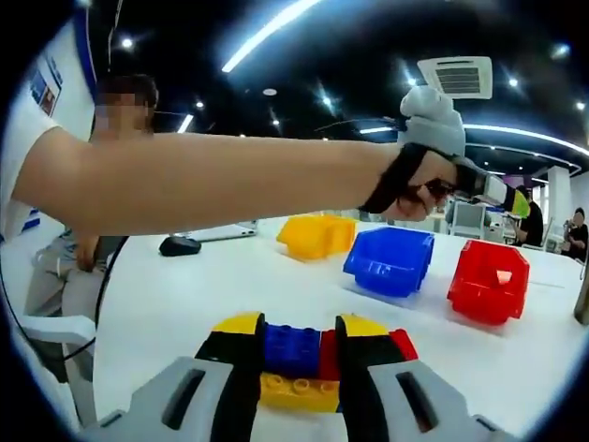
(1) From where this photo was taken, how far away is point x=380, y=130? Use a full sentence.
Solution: The photo places point x=380, y=130 at a depth of 3.8 m.
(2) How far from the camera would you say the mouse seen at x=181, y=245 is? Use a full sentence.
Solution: The scene depth at the mouse seen at x=181, y=245 is 0.4 m.
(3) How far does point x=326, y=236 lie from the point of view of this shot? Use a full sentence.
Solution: From the viewpoint of this photo, point x=326, y=236 is 0.4 m away.
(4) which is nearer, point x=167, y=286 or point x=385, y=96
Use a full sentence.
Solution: In the comparison between point x=167, y=286 and point x=385, y=96, the closer to the camera is point x=167, y=286.
